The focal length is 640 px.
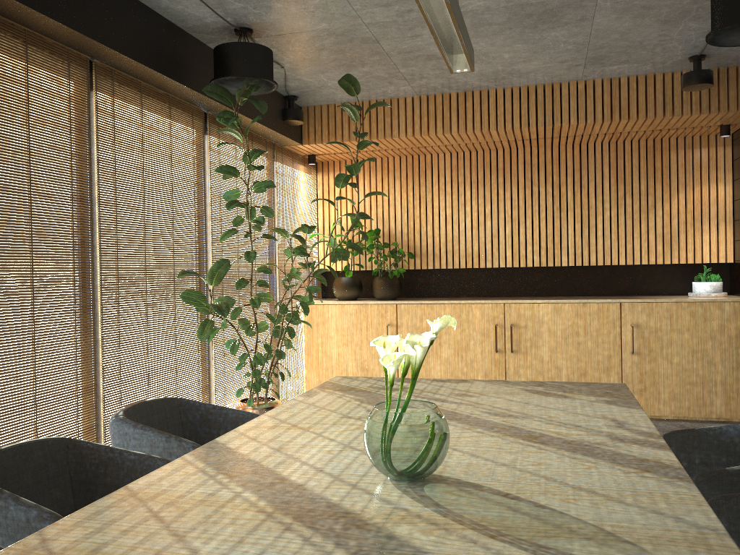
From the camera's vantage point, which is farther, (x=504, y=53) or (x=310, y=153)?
(x=310, y=153)

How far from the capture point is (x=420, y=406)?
228 centimetres

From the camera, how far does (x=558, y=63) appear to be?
588 centimetres

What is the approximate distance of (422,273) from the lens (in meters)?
8.23

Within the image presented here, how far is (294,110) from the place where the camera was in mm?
6686

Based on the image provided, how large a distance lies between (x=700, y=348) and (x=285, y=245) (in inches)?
181

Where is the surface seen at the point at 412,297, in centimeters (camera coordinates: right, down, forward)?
(55, 26, 827)

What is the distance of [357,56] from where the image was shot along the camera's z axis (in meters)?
5.55

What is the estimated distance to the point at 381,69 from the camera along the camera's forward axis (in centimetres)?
595

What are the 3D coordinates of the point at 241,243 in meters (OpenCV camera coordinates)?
(-1.26, -0.33, 6.26)

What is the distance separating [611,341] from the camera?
271 inches

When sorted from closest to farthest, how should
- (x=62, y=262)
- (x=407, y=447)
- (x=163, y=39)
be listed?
(x=407, y=447) → (x=62, y=262) → (x=163, y=39)

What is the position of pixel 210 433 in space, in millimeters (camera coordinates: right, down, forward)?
(-909, 893, 3657)

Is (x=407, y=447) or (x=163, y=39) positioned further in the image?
(x=163, y=39)

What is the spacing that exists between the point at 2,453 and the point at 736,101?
6.49 metres

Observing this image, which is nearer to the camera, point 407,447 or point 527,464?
point 407,447

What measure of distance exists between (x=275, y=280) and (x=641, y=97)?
4.18 metres

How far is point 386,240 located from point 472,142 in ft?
5.48

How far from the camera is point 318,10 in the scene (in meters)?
4.57

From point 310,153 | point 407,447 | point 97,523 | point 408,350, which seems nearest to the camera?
point 97,523

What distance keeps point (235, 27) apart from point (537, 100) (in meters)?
3.46

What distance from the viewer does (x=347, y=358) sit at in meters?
7.67

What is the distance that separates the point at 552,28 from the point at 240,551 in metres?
4.64
